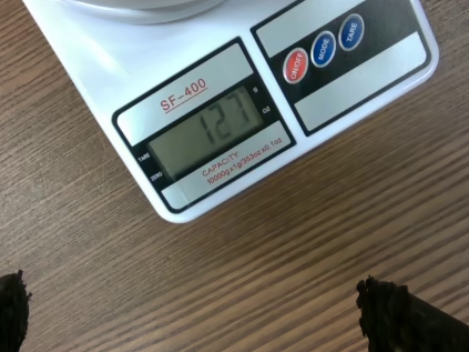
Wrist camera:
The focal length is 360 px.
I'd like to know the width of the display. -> Roughly 2.0 centimetres
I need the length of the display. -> Roughly 5.1 centimetres
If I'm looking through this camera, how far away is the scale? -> Roughly 16.1 centimetres
